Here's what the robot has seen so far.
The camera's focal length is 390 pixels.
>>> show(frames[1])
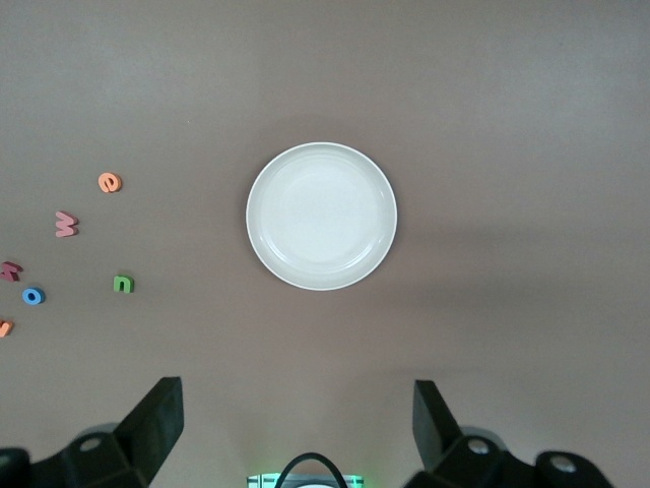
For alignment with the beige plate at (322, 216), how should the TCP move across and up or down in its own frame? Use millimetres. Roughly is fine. 7 mm right / 56 mm up.
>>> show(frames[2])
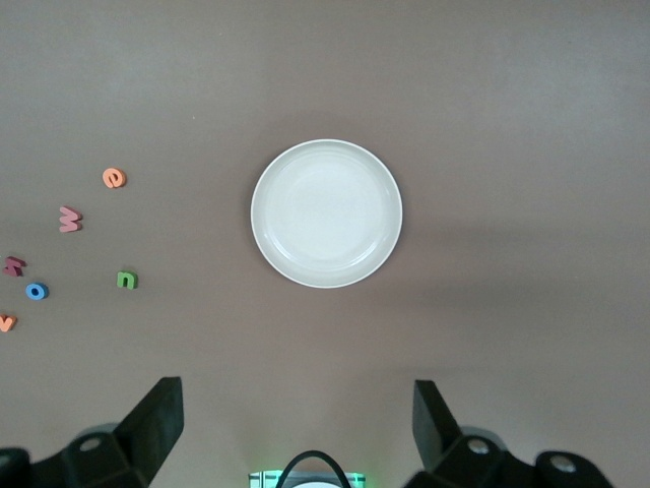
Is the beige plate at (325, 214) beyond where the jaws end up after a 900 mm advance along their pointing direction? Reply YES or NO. NO.
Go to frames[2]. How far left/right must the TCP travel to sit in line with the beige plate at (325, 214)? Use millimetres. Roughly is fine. 12 mm right.
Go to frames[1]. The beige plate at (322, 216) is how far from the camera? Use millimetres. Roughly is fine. 537 mm.
